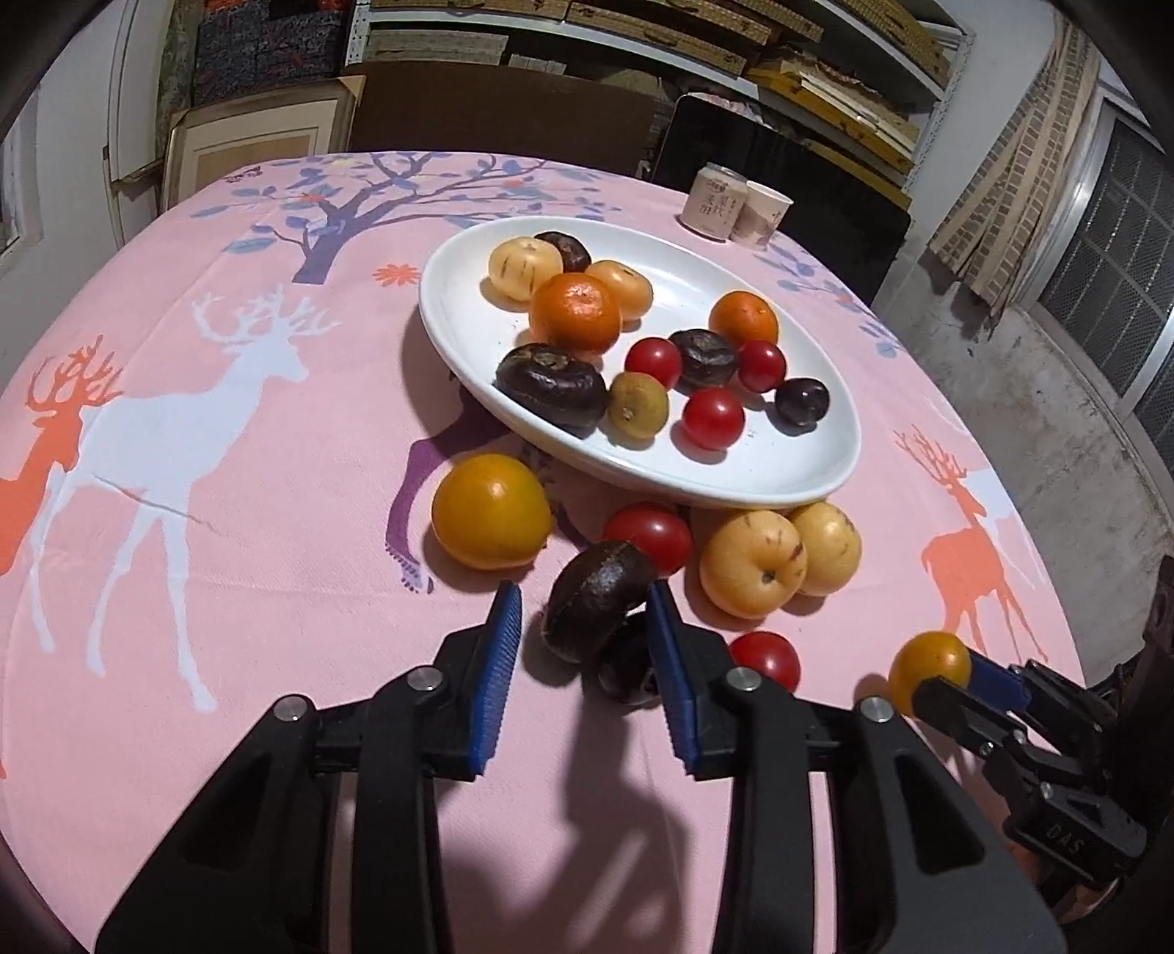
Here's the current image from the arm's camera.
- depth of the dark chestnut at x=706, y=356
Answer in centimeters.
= 22.2
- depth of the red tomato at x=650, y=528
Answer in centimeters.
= 15.0
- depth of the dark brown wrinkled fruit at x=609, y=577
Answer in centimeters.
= 12.1
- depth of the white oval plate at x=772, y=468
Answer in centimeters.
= 21.2
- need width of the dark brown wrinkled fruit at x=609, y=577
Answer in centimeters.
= 2.2
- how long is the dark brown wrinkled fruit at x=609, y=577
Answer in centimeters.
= 3.8
